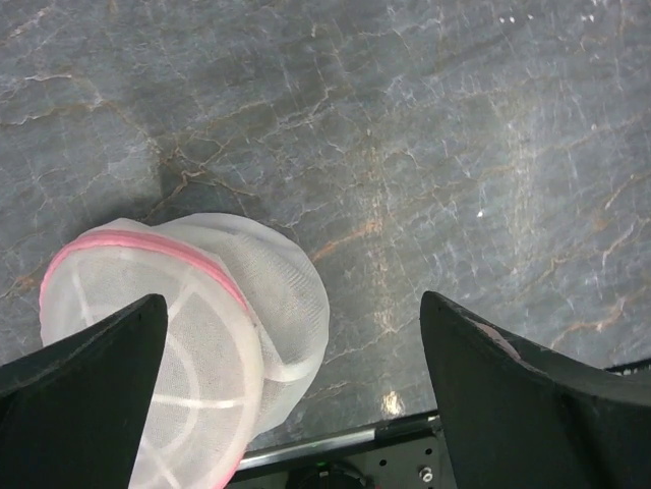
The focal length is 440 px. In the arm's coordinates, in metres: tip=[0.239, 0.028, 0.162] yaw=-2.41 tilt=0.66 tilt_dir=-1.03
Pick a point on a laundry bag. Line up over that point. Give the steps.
Laundry bag: pixel (234, 277)
Spot straight below the gripper: (260, 221)
Error right in the image ≈ -0.019 m
Error up in the image ≈ -0.022 m
Image right, in the arm's axes = (cos(yaw), sin(yaw)) = (cos(-2.41), sin(-2.41)) = (-0.744, -0.668)
Image up, in the arm's axes = (-sin(yaw), cos(yaw)) = (0.668, -0.744)
Move = error right · image right + error up · image up = -0.019 · (-0.744, -0.668) + (-0.022) · (0.668, -0.744) = (-0.001, 0.029) m
Target = tip + move = (0.239, 0.028) + (-0.001, 0.029) = (0.238, 0.057) m
Distance to move = √((-0.001)² + 0.029²) = 0.029 m
Already lined up (within 0.02 m)? 0.029 ≥ 0.02, so no
